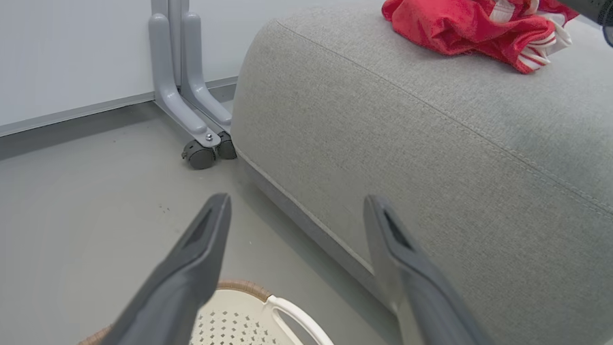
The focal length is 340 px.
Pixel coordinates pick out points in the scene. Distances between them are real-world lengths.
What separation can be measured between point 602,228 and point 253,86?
417mm

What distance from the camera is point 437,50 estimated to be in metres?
0.388

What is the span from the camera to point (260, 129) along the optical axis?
493 millimetres

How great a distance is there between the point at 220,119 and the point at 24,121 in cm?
34.6

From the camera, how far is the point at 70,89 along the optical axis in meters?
0.572

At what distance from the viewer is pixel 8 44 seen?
0.470 m

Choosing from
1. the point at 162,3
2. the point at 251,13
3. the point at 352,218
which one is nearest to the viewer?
the point at 352,218

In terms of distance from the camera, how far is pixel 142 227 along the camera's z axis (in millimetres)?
529

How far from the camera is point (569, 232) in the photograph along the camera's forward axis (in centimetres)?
29.1

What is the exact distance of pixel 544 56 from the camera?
1.277 feet

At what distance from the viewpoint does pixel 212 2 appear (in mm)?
682

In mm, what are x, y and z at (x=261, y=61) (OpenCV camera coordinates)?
(-62, -154, 467)

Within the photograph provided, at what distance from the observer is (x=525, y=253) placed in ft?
1.005

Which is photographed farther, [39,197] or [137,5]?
[137,5]

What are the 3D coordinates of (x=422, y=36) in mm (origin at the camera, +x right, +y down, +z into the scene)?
(131, -154, 389)

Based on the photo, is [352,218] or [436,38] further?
[352,218]

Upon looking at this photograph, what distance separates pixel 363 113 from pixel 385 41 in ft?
0.336

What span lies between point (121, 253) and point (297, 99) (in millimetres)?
350

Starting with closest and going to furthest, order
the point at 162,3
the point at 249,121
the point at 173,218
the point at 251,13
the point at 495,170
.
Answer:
the point at 495,170 → the point at 249,121 → the point at 173,218 → the point at 162,3 → the point at 251,13

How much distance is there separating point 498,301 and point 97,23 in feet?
2.296

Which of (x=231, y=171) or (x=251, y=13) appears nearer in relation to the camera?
(x=231, y=171)

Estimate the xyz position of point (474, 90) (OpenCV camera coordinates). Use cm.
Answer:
(17.3, -8.5, 35.6)

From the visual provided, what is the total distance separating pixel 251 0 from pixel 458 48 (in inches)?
20.64
